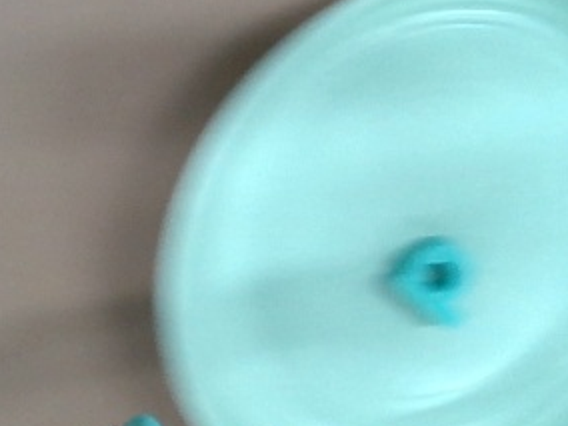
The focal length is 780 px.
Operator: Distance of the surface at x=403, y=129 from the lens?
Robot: About 10.0 inches from the camera.
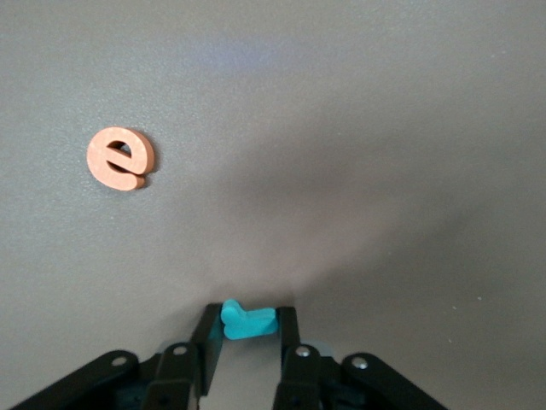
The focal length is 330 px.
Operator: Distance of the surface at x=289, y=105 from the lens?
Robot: About 5.7 inches from the camera.
